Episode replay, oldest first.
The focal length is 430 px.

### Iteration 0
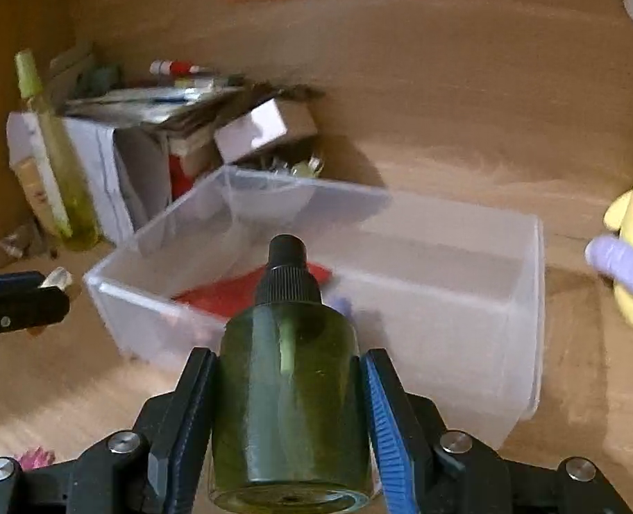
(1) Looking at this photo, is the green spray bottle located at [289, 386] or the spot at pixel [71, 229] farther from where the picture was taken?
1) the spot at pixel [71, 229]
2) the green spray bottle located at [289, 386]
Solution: 1
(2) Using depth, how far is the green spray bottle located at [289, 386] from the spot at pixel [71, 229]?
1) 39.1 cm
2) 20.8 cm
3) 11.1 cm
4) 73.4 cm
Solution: 1
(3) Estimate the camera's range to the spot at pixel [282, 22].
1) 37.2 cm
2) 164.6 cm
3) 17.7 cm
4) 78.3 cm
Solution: 1
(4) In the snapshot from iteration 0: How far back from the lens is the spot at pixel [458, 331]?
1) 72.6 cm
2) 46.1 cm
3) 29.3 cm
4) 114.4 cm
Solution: 3
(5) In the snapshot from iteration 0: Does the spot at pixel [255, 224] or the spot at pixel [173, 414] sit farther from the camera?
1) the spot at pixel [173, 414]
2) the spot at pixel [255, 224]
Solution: 2

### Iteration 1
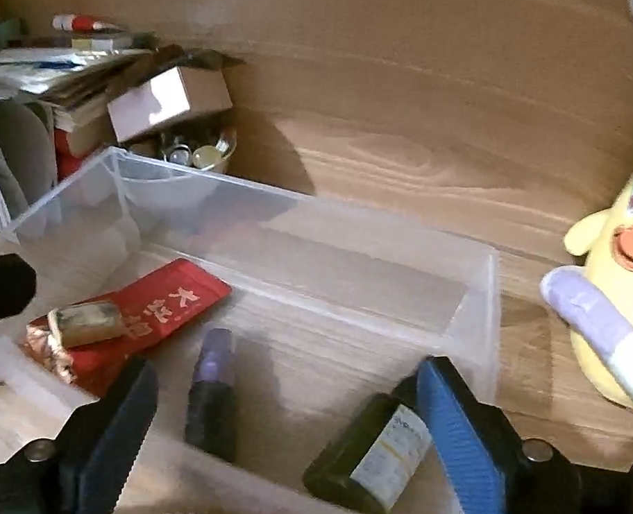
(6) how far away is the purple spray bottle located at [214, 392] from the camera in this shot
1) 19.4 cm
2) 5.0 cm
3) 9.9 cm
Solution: 1
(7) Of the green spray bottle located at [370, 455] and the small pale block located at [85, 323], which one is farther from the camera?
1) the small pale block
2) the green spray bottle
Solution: 1
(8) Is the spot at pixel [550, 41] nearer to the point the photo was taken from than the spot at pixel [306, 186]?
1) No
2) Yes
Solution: 2

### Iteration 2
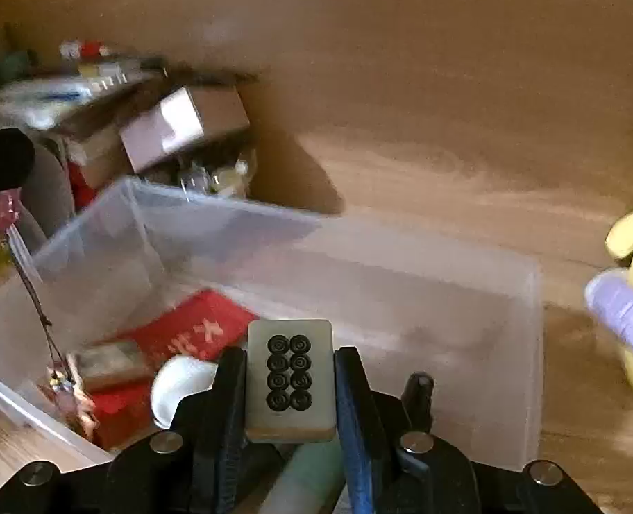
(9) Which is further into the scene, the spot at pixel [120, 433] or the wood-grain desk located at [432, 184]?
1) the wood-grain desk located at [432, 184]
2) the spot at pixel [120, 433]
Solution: 1

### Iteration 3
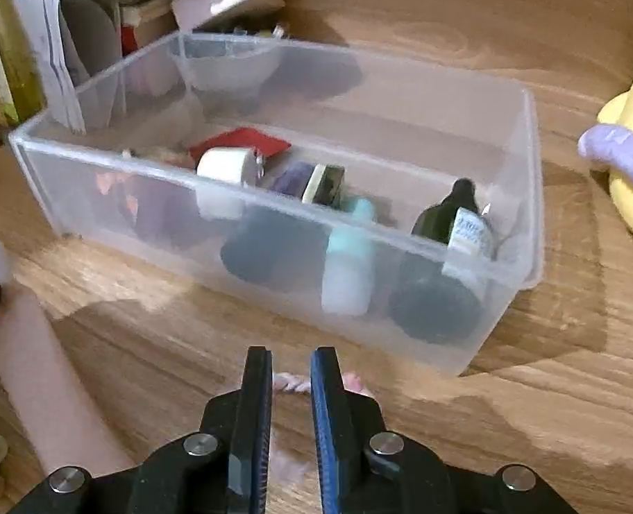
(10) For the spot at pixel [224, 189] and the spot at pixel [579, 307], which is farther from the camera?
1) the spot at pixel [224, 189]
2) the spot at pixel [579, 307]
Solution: 2
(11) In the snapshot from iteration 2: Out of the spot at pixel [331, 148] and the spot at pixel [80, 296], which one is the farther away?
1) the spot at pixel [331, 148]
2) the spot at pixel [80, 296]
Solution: 1
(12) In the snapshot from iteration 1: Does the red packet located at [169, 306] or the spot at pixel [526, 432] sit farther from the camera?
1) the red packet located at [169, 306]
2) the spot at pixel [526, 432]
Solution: 1

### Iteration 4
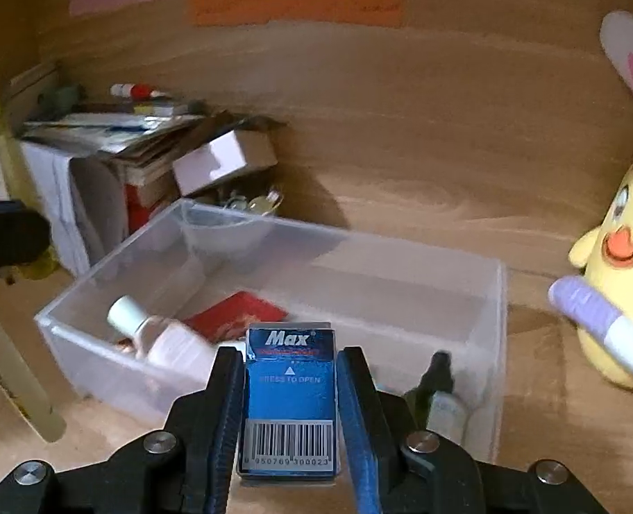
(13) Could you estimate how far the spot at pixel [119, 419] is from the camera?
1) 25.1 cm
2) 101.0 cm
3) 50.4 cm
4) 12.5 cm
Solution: 1
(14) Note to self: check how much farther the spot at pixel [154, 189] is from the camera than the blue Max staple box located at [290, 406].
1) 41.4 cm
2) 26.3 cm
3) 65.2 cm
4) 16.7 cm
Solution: 2
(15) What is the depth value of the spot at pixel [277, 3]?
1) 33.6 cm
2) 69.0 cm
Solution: 1

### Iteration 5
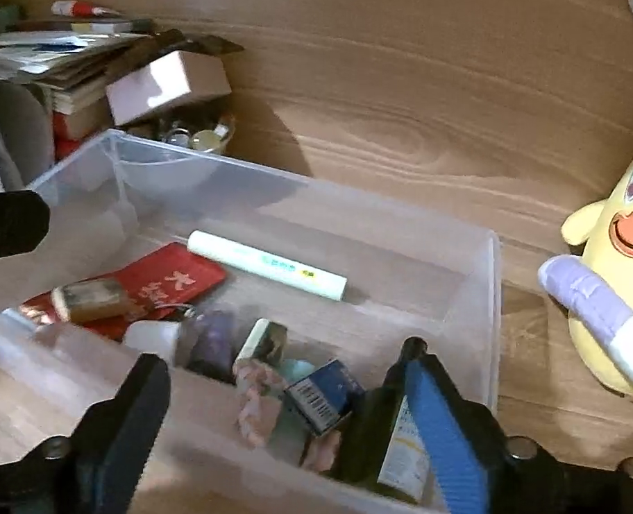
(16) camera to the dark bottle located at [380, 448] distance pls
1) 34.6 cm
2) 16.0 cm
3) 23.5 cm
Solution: 2
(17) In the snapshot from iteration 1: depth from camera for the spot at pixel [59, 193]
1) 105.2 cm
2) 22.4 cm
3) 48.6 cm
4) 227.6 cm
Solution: 2
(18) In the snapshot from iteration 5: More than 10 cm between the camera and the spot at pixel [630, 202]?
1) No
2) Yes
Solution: 2
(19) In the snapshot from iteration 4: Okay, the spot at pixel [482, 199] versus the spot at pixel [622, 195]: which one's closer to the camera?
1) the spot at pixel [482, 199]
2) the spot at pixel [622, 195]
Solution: 2
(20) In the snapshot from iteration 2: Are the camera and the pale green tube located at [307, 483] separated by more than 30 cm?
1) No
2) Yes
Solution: 1
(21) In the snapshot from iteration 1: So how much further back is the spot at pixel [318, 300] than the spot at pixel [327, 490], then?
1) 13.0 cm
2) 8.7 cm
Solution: 1
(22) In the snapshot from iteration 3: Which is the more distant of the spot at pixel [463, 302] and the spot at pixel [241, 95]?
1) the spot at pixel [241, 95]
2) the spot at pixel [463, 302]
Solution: 1
